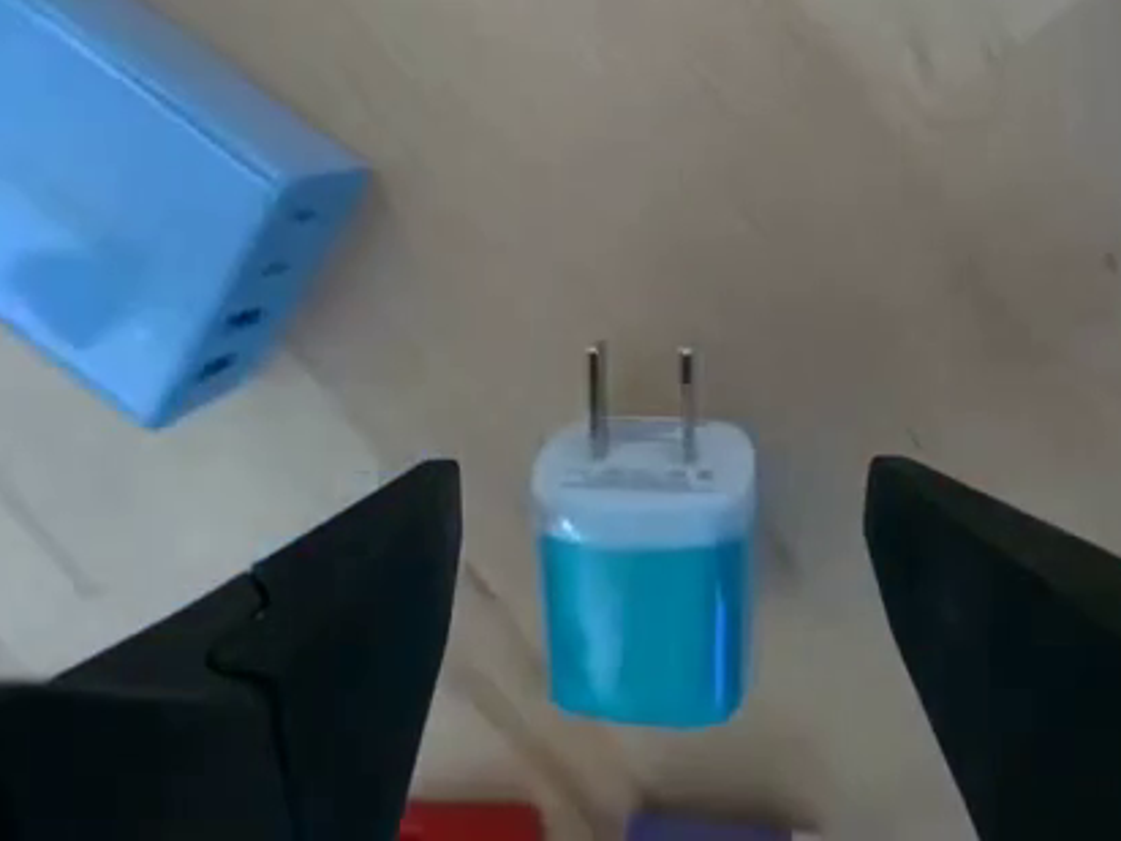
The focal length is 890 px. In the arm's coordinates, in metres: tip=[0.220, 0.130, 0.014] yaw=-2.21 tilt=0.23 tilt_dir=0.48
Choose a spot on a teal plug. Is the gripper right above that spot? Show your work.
Teal plug: at (646, 575)
Going straight down, the gripper lands at: (679, 492)
Offset right in the picture: about -0.004 m
Offset up in the picture: about -0.010 m
Picture right, in the arm's axes = (cos(yaw), sin(yaw)) = (cos(-2.21), sin(-2.21)) = (-0.597, -0.803)
Picture up, in the arm's axes = (-sin(yaw), cos(yaw)) = (0.803, -0.597)
Move = offset right * picture right + offset up * picture up = -0.004 * (-0.597, -0.803) + (-0.010) * (0.803, -0.597) = (-0.006, 0.009) m
Goal = tip + move = (0.220, 0.130) + (-0.006, 0.009) = (0.214, 0.139) m
Distance to move = sqrt((-0.006)^2 + 0.009^2) = 0.011 m
Lined up (within 0.02 m)? 0.011 < 0.02, so yes
